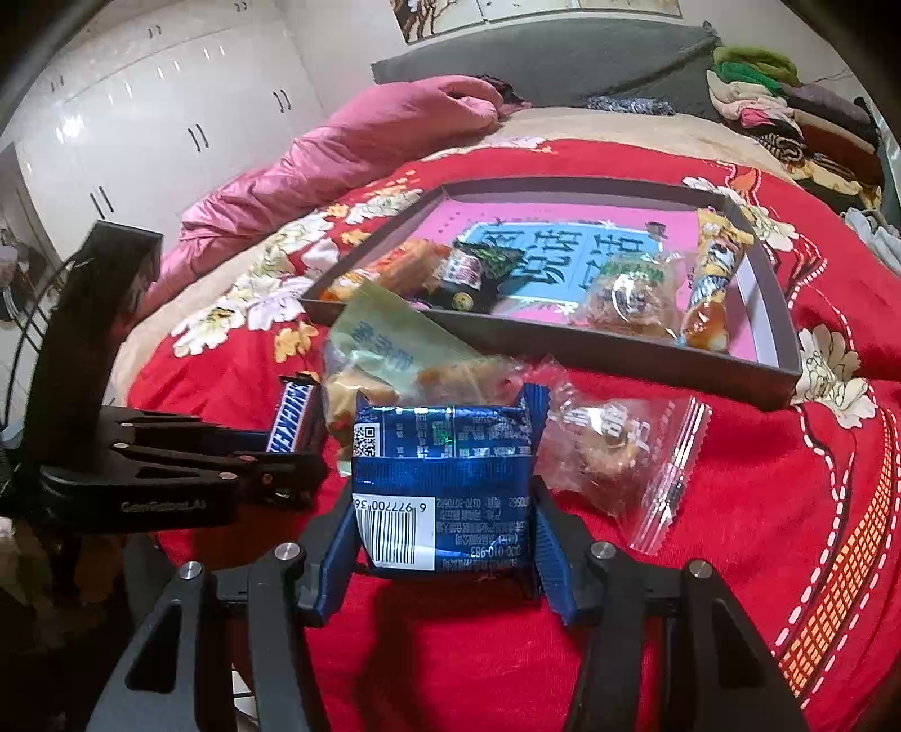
Q1. To push the pastry closer to the blue snack packet seen at column 445, row 479, which way in the camera image should the gripper shove it, right or left?
A1. Left.

Q2. If the image is turned a quarter turn clockwise, does the blue snack packet seen at column 445, row 479 end up higher or lower than the pastry?
A2. Higher.

